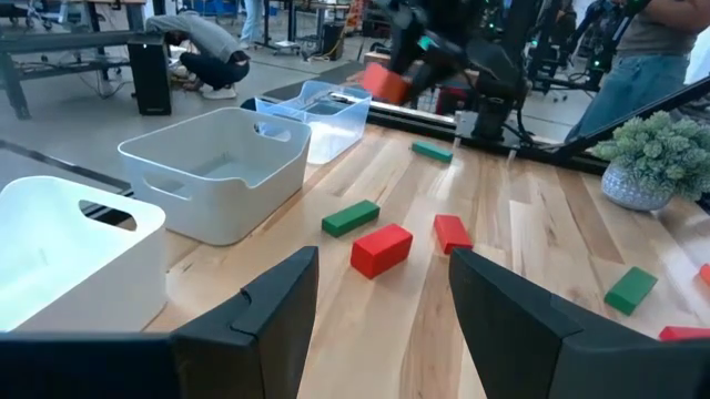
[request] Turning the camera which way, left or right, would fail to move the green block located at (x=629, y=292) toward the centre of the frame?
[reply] left
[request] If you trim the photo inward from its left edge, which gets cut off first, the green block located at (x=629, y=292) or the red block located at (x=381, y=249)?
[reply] the red block
